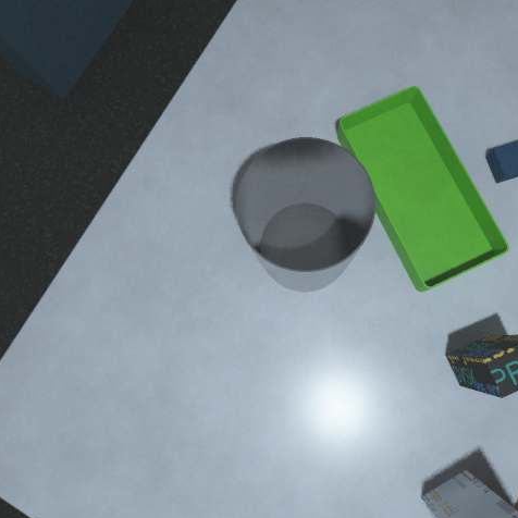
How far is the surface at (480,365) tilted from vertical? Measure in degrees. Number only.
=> 1
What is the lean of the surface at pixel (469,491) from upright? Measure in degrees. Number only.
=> 0
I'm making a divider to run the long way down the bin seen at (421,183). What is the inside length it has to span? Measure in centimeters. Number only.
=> 16.6
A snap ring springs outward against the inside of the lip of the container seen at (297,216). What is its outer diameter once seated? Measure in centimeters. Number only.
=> 8.4
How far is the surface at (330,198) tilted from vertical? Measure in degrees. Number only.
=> 2
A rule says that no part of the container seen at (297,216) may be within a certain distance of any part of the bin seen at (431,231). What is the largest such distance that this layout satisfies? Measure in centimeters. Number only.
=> 3.1
